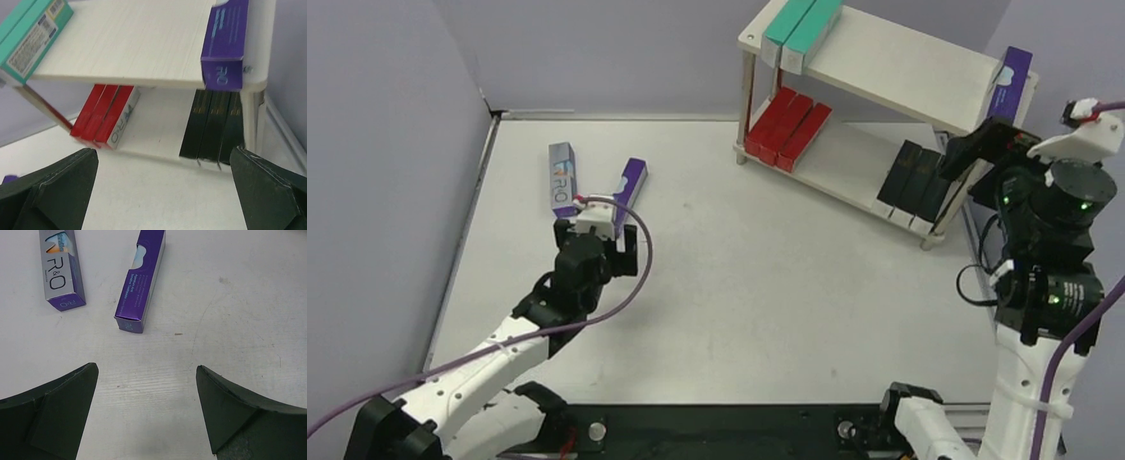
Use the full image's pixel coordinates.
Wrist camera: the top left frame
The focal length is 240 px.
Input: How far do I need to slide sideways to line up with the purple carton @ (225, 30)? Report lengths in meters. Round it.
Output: Right 0.06 m
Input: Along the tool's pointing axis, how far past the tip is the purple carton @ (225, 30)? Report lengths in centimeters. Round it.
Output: 13 cm
